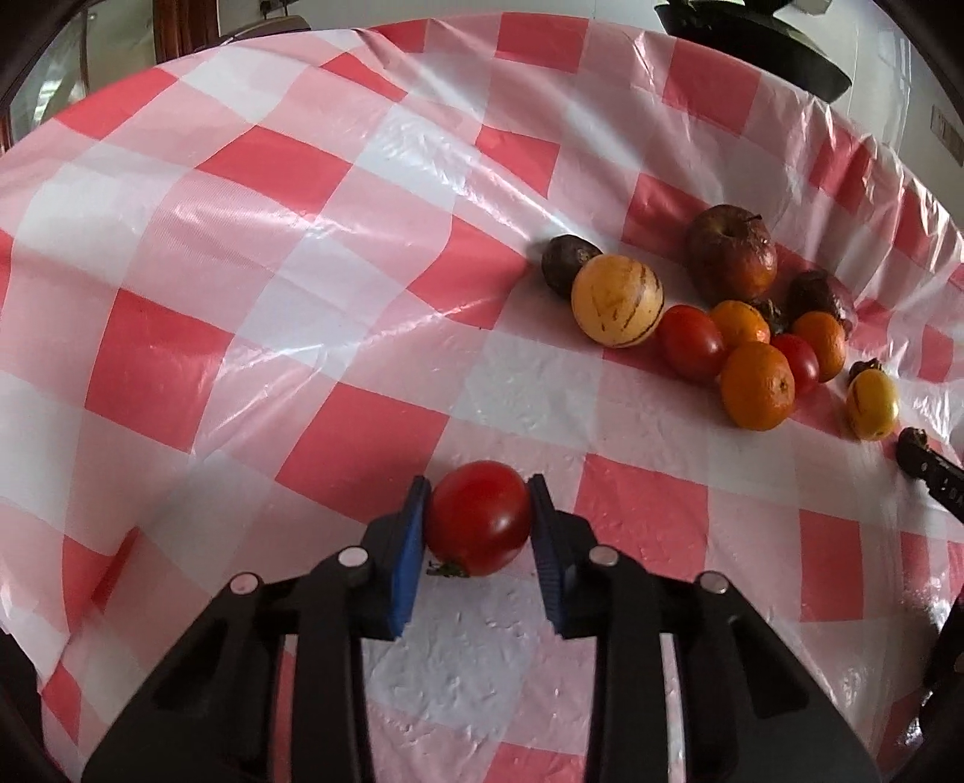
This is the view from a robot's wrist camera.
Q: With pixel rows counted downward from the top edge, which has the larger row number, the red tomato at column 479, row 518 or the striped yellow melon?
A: the red tomato
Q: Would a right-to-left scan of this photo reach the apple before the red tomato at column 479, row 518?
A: yes
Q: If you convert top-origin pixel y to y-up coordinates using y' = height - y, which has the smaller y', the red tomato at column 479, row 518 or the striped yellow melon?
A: the red tomato
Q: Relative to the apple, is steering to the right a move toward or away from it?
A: toward
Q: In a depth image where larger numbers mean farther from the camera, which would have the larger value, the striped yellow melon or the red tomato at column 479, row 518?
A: the striped yellow melon
